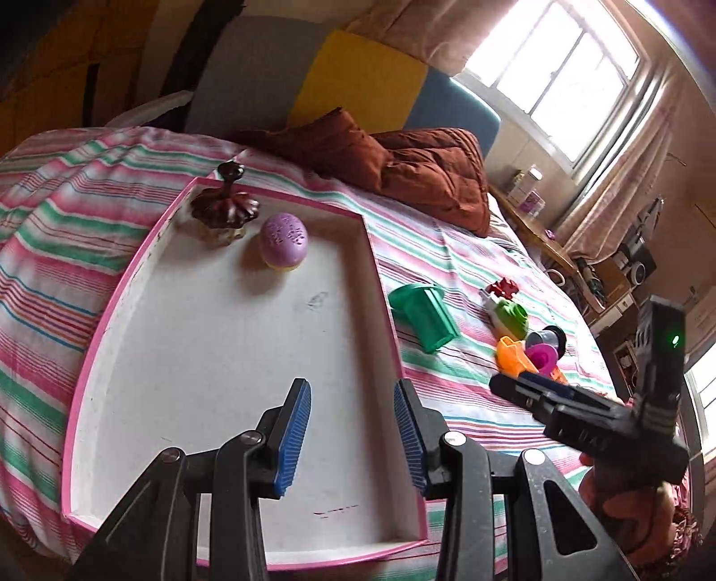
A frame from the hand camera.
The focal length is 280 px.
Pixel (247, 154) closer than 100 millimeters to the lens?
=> no
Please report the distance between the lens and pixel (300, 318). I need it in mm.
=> 207
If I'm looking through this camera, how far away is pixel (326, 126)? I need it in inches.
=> 13.4
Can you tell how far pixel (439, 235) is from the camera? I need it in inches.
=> 17.1
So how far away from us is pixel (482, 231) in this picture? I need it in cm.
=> 56.4
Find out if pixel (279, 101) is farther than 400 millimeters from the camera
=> yes
